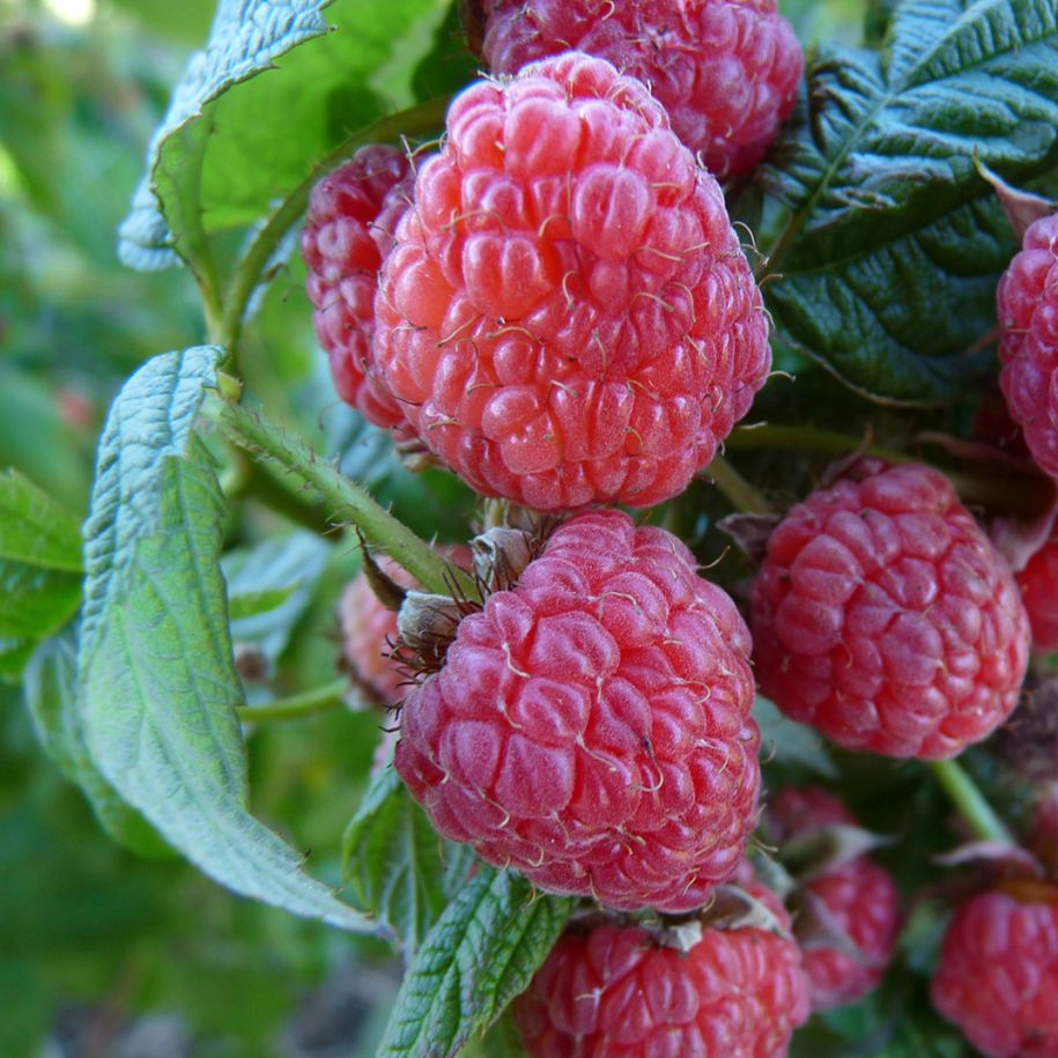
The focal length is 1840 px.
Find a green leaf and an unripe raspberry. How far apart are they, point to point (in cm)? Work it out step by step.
Green leaf: at (174, 645), depth ≈ 9.6 cm
Unripe raspberry: at (571, 295), depth ≈ 9.8 cm
Gap across the image ≈ 2.8 cm
Depth gap = 9.8 − 9.6 = 0.2 cm
Total distance = √(gap across the image² + depth gap²) = √(2.8² + 0.2²) = 2.8 cm
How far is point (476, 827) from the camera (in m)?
0.099
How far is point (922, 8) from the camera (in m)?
0.118
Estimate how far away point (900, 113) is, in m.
0.114
